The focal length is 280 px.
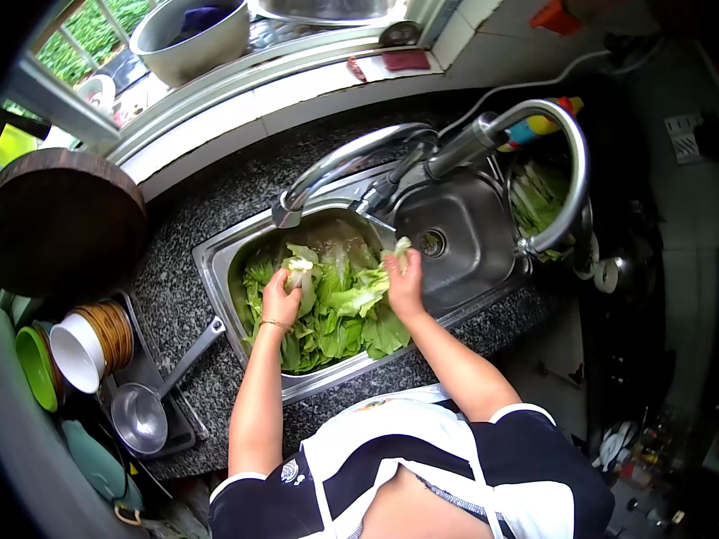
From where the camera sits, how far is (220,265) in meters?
0.51

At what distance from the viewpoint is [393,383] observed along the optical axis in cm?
54.5

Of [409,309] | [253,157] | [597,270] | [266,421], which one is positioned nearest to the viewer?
[266,421]

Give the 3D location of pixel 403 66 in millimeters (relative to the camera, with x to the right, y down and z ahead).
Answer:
(66, -352, 378)

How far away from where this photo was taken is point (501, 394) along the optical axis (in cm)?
33.4

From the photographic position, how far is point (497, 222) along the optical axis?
0.68 m

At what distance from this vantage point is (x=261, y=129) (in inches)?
16.51

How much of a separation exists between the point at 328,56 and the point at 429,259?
1.890 ft

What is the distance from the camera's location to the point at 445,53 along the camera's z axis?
362 mm

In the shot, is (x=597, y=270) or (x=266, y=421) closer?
(x=266, y=421)

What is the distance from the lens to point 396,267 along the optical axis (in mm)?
462

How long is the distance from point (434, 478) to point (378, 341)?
34.5 centimetres

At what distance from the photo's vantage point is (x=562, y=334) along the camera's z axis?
0.76 metres

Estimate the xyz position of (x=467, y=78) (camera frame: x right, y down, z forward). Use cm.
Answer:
(20.0, -38.1, 41.9)

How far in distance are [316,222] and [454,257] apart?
0.40m

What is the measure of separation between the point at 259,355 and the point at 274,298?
0.10 metres

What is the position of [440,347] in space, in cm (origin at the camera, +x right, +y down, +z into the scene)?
(12.6, 12.2, 40.9)

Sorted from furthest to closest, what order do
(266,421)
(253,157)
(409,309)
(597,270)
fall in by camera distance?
(597,270) → (253,157) → (409,309) → (266,421)

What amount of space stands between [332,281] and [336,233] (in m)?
0.11

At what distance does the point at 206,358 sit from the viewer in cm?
49.1

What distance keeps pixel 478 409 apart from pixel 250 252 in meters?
0.56
